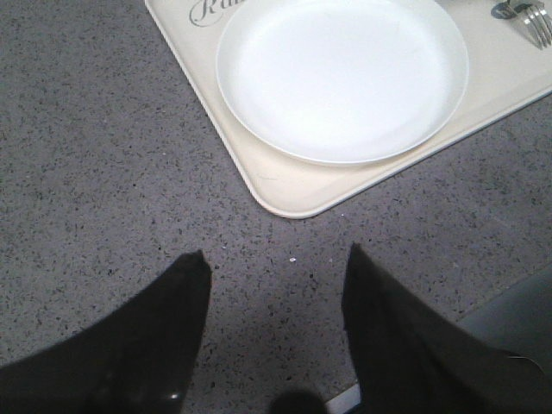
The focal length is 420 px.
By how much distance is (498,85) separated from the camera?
12.53 inches

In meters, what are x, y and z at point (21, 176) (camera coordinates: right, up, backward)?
(-0.184, 0.008, -0.308)

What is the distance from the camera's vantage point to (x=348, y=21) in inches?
13.97

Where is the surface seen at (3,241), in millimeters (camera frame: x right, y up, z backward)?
(-183, -36, -286)

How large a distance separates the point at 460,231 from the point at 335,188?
0.08m

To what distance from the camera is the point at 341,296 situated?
0.835 ft

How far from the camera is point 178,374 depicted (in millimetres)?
97

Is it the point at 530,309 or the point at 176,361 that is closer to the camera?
the point at 176,361

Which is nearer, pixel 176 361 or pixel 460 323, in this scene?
pixel 176 361

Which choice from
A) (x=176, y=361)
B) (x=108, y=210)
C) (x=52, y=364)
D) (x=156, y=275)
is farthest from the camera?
(x=108, y=210)

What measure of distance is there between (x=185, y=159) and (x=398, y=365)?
9.66 inches

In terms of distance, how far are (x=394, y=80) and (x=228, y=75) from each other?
0.13m

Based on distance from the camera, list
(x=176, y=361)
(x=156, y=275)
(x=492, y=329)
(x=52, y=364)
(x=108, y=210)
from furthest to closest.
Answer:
(x=108, y=210) > (x=156, y=275) > (x=492, y=329) > (x=176, y=361) > (x=52, y=364)

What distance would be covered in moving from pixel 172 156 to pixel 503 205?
0.23 m

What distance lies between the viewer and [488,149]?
0.30 metres

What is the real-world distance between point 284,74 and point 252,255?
0.15 meters

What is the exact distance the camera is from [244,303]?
0.26 m

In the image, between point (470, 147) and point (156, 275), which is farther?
point (470, 147)

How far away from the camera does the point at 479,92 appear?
316 millimetres

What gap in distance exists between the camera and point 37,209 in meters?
0.29

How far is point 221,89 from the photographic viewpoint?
30.7cm

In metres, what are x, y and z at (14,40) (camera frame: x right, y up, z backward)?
(-0.228, 0.127, -0.370)

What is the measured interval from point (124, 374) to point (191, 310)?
3.6cm
